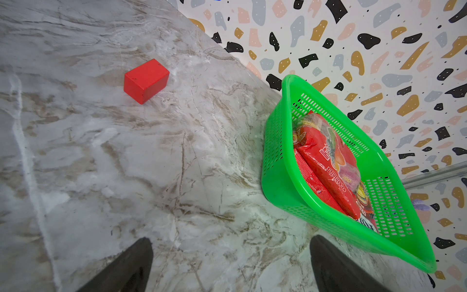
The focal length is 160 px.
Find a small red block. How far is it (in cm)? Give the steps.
Position in the image: (146, 81)
Opposite edges: (127, 94), (164, 66)
Size in the image = sqrt((164 - 127)^2 + (94 - 66)^2) = 46 px
Real size: about 6.3 cm
Distance from the camera = focal length * real size / size in the image = 160 * 6.3 / 46 = 21.9 cm
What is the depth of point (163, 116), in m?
0.24
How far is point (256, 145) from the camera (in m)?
0.31
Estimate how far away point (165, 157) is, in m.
0.21
